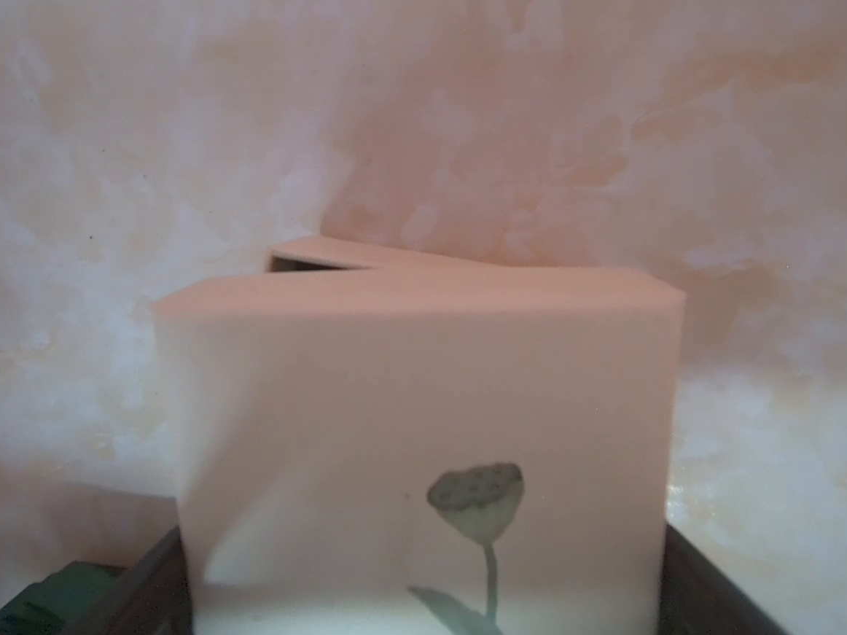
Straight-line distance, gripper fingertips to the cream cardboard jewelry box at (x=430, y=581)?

Looks like 2 centimetres.

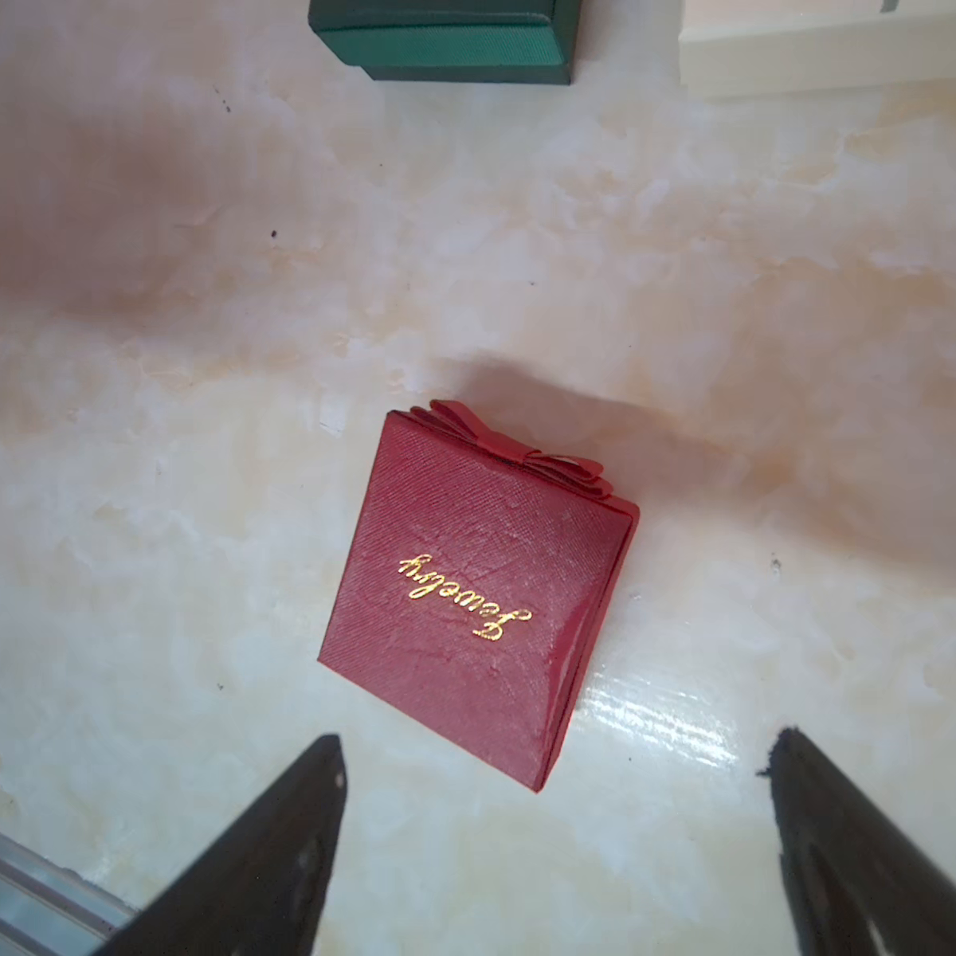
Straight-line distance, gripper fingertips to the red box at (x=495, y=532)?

Looks like 7 centimetres.

